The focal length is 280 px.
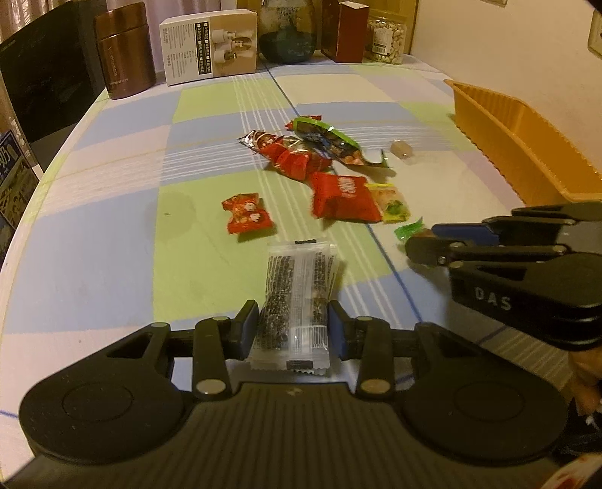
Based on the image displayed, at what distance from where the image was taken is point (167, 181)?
260 millimetres

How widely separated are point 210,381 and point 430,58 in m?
0.856

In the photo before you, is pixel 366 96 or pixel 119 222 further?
pixel 366 96

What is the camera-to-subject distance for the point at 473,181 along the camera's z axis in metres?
0.270

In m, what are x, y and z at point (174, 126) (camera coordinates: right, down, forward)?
(-0.161, -0.153, 0.339)

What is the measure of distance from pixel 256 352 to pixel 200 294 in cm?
6.6

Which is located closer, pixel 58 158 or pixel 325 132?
pixel 325 132

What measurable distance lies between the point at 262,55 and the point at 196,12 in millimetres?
899

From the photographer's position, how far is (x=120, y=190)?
0.252 metres

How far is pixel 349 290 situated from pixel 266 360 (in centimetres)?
8.0

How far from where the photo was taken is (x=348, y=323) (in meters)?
0.107

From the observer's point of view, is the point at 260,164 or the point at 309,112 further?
the point at 309,112

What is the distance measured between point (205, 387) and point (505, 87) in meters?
0.685

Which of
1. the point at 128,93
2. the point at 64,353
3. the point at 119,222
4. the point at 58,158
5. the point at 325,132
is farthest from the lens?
the point at 128,93

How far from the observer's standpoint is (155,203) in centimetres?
24.0

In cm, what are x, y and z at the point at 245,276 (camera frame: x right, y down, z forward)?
(-3.3, 2.6, 19.3)

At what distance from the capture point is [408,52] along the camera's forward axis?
2.160ft

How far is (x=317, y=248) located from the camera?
16.7cm

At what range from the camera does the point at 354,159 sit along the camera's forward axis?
262mm

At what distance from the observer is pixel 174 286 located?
0.185 meters

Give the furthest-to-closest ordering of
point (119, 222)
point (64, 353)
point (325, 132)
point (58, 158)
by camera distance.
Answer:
point (58, 158) → point (325, 132) → point (119, 222) → point (64, 353)

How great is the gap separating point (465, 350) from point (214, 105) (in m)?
0.421

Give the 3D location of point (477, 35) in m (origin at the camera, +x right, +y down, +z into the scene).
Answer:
(0.423, -0.465, 0.409)
